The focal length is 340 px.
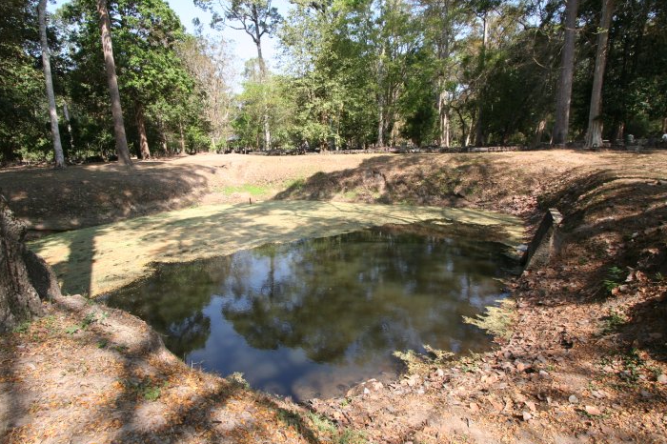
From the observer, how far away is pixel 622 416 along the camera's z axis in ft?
8.31

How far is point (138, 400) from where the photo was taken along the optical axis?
2086 millimetres

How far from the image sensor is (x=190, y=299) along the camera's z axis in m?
5.74

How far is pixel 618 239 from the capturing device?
5.28 m

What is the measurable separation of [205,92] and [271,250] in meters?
25.7

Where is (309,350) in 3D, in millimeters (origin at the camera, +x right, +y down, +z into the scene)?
(-318, 1624, 4266)

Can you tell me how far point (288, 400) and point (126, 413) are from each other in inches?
59.2

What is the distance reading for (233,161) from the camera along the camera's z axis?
18.6 m

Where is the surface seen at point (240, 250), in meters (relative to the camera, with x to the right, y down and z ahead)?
(-2.40, 0.72, 8.53)

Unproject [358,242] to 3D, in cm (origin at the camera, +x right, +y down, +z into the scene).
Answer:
(66, 56, 922)

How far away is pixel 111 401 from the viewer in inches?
79.9

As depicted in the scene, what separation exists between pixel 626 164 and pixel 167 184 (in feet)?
53.7

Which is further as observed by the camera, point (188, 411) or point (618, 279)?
point (618, 279)

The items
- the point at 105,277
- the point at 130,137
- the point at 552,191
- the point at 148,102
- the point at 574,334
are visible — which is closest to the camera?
the point at 574,334

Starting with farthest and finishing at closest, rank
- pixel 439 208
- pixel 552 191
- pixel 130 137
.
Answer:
pixel 130 137
pixel 439 208
pixel 552 191

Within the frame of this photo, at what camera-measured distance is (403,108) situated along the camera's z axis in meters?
24.4

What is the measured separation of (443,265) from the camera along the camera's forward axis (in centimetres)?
714

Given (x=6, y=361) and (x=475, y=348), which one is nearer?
(x=6, y=361)

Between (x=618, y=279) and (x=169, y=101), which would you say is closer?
(x=618, y=279)

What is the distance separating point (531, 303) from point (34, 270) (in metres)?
6.15

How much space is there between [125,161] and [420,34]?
19.0 meters

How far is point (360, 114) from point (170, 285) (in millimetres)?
22273

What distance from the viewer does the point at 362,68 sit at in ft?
74.3
